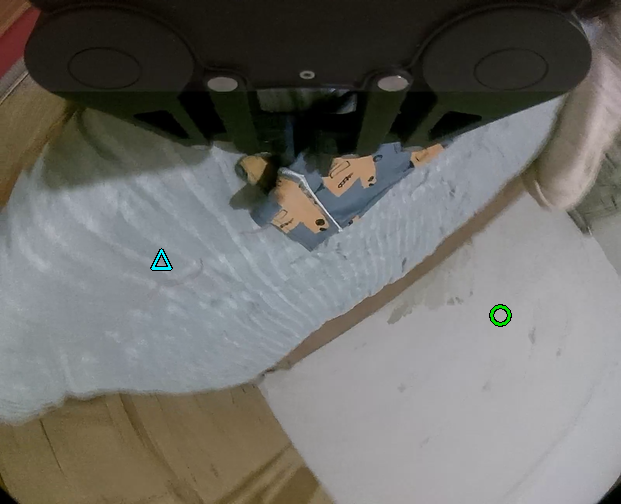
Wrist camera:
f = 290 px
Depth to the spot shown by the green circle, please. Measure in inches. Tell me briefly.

51.2 in or so.

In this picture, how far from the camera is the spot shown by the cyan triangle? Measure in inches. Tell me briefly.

Depth: 6.3 in.

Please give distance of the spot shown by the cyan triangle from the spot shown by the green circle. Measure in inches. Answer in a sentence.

I get 66.2 in.

